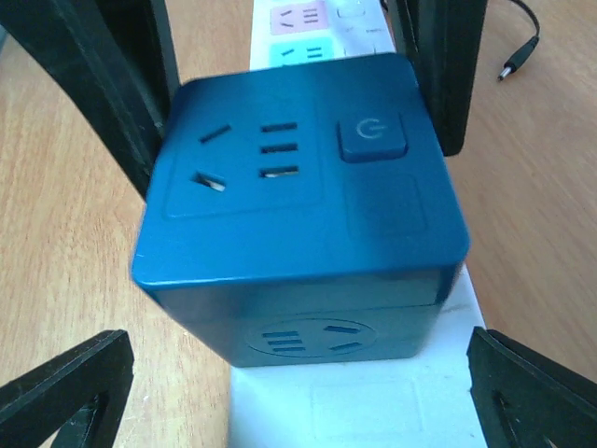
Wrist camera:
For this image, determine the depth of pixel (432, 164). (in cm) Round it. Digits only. 7
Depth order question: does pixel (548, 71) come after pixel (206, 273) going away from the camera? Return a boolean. True
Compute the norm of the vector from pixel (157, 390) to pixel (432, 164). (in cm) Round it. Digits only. 13
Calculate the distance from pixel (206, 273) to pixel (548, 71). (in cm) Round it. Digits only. 24
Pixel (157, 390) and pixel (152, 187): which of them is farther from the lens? pixel (157, 390)
